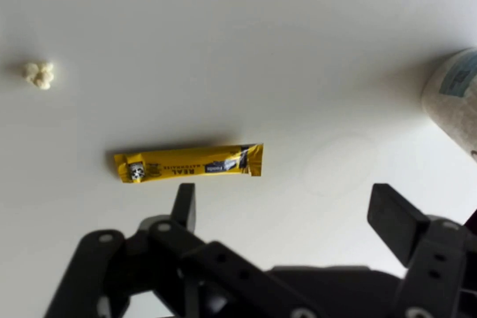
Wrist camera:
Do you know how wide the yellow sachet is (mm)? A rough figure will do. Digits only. 21
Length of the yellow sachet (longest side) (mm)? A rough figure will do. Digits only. 107
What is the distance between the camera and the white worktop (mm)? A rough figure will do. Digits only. 261
